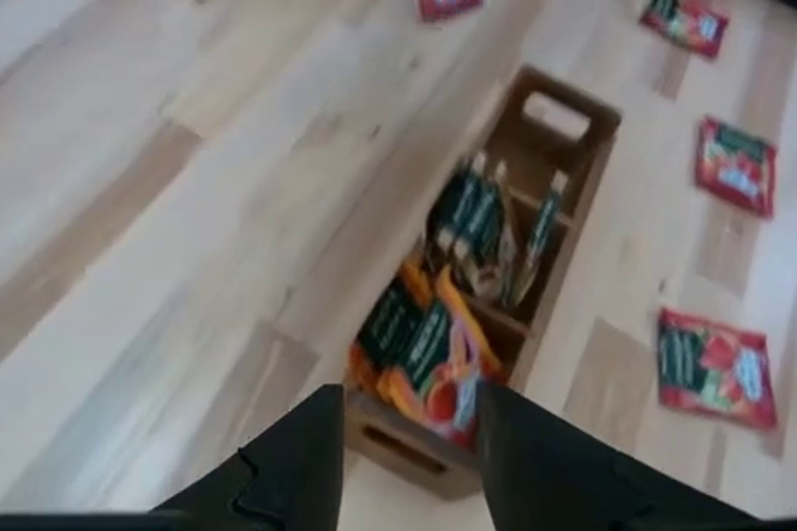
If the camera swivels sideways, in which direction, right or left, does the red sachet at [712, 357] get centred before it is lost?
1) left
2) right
2
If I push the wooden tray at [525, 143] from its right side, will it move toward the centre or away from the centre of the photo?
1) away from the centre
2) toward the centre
2
